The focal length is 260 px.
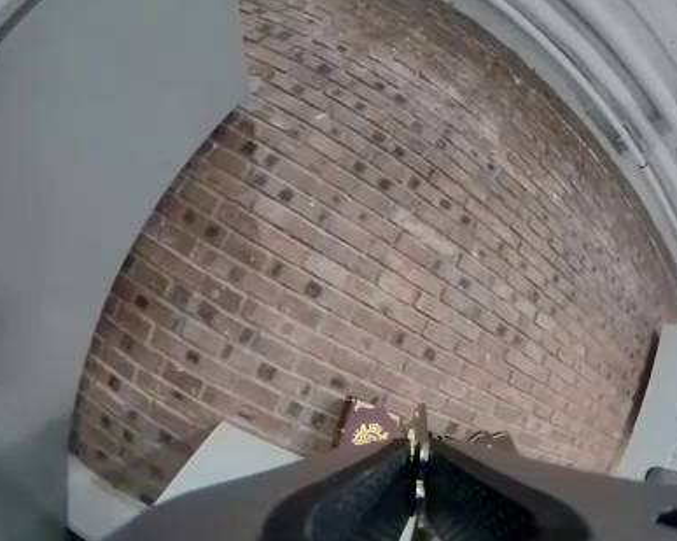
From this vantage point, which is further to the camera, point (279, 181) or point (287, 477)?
point (279, 181)

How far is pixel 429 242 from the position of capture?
710mm

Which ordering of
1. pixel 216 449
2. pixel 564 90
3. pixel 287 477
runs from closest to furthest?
pixel 287 477 → pixel 216 449 → pixel 564 90

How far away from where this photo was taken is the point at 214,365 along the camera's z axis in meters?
0.62

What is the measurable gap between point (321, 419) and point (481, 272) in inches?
24.63

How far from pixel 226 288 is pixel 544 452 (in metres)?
1.22

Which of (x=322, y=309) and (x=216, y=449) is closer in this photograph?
(x=216, y=449)

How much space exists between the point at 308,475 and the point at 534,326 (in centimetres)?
93.1

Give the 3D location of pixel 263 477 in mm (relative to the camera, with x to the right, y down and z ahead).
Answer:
(-25, 58, 64)

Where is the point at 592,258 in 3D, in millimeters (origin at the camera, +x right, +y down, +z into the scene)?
(1034, -85, 770)

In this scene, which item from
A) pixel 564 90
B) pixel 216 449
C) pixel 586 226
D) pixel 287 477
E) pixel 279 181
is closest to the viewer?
pixel 287 477

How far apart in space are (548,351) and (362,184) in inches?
33.14

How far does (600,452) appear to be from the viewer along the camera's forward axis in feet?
2.16

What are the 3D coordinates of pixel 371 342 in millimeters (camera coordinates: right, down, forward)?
(82, 186, 661)

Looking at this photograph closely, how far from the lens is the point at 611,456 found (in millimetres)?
656

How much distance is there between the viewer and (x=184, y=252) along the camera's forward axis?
0.65m

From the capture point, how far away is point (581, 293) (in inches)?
29.23

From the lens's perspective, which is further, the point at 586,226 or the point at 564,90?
the point at 564,90

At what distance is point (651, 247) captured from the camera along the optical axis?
84.1 centimetres

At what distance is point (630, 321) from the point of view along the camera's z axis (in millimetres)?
757

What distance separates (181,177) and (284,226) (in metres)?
0.32

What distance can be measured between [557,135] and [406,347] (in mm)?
1118

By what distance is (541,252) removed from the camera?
74.5 cm
